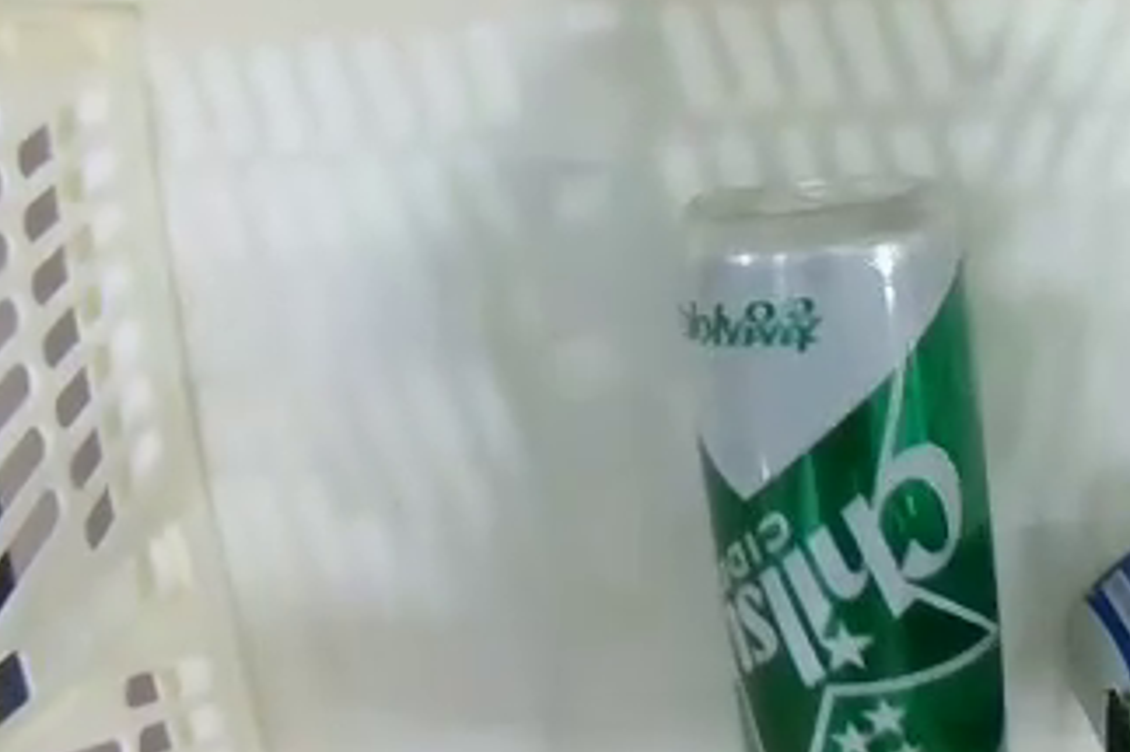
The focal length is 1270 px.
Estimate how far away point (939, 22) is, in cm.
23.4
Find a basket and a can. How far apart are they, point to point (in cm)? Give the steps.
Basket: at (190, 29), depth ≈ 23.0 cm
Can: at (844, 466), depth ≈ 21.3 cm
Gap across the image ≈ 15.1 cm
Depth gap = 23.0 - 21.3 = 1.7 cm
Total distance = √(gap across the image² + depth gap²) = √(15.1² + 1.7²) = 15.2 cm
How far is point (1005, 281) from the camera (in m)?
0.247
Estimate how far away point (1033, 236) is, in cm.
24.5
